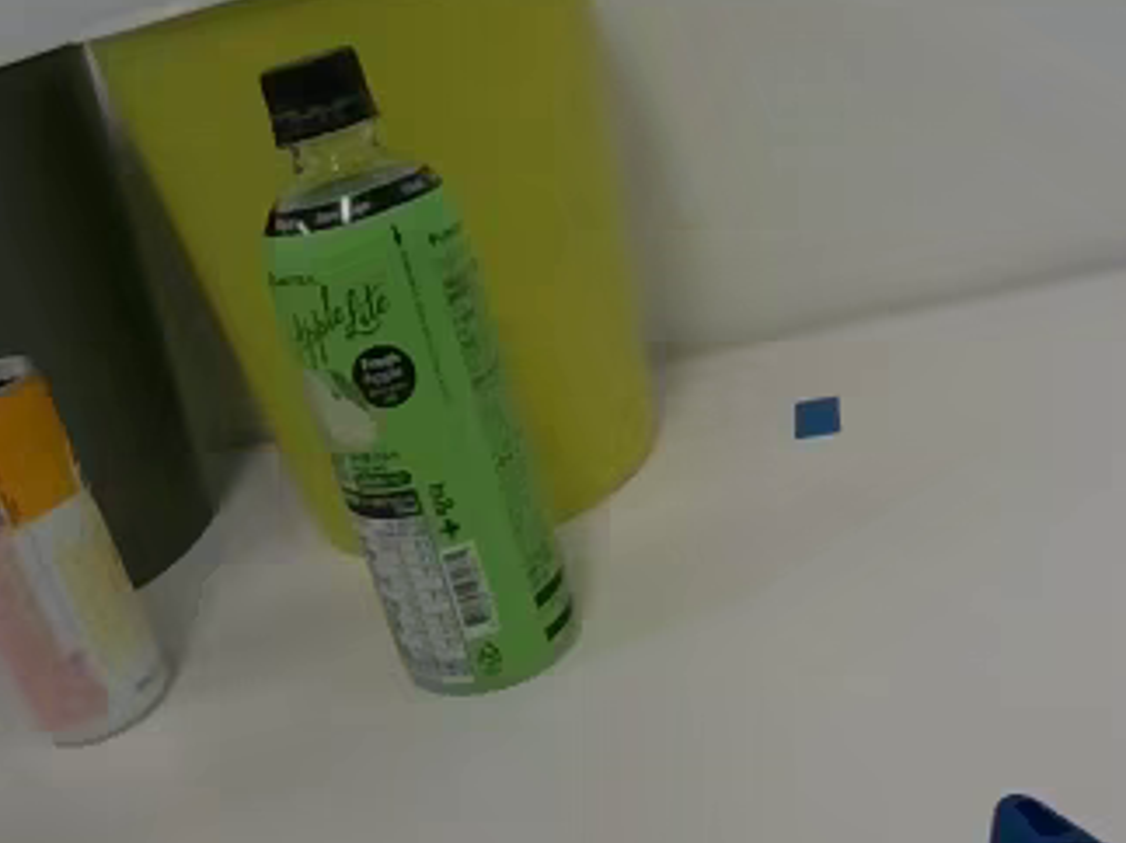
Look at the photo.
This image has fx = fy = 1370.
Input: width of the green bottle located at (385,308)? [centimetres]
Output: 5.9 centimetres
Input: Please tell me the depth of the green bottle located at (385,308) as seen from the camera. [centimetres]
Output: 40.0 centimetres
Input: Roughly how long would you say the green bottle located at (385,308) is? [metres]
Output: 0.206 metres
